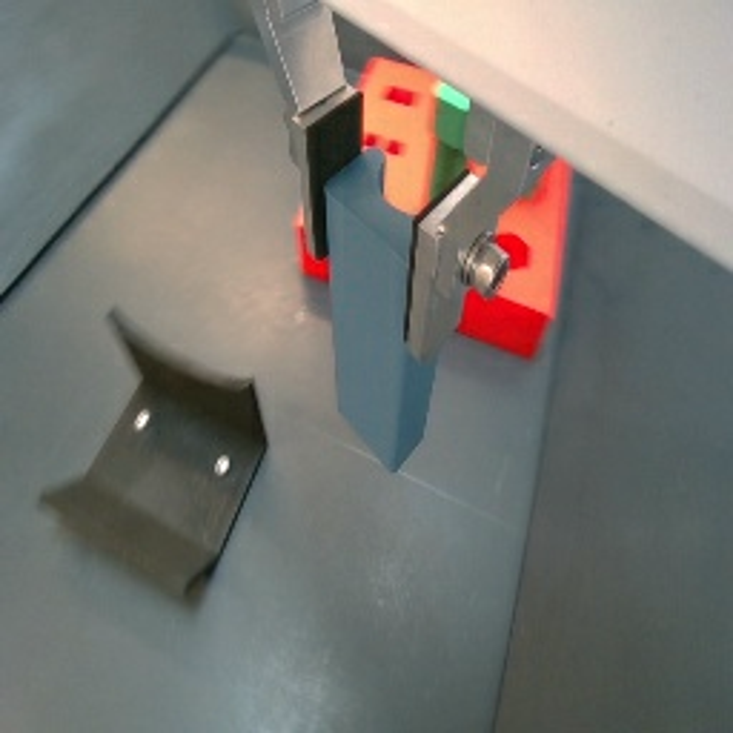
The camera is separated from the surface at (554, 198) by 424 millimetres.
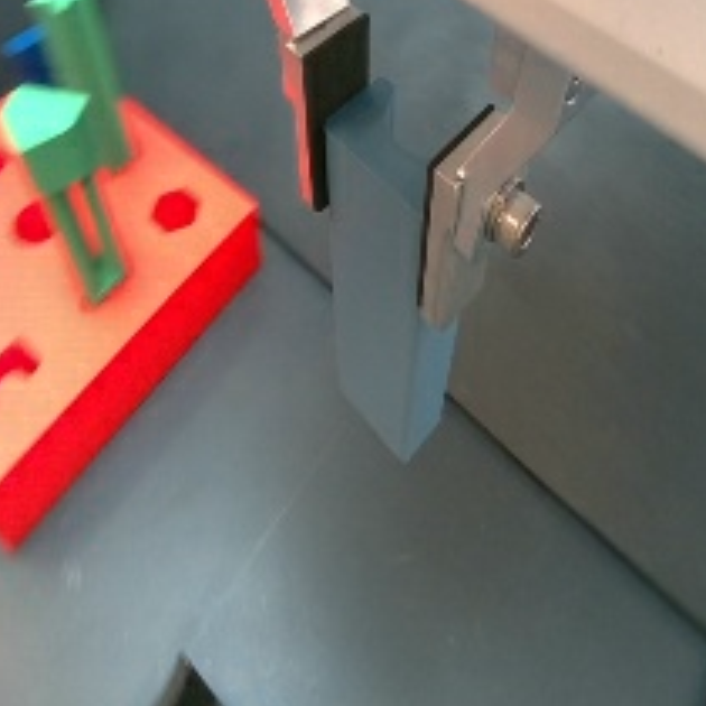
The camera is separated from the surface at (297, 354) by 397 millimetres.
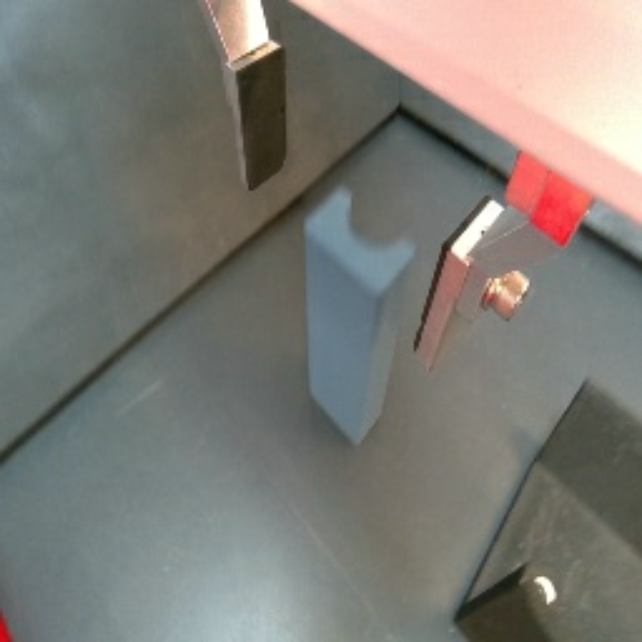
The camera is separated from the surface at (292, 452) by 218 millimetres.
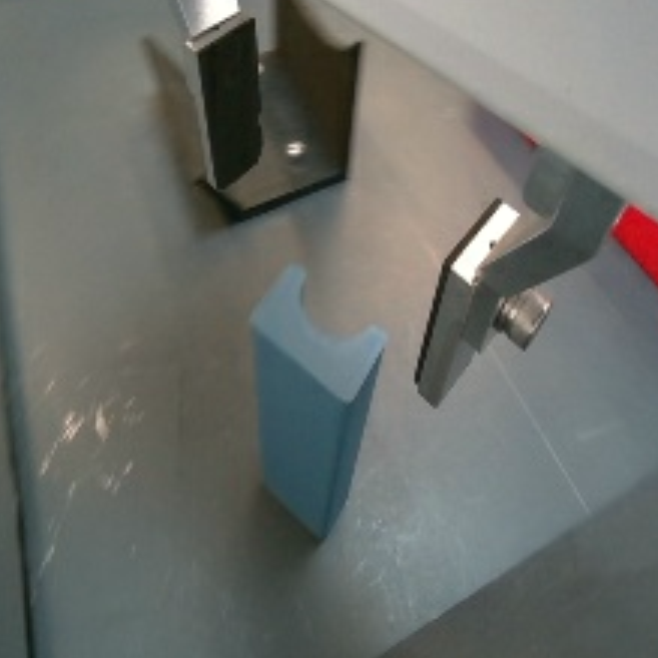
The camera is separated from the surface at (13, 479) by 208 millimetres.
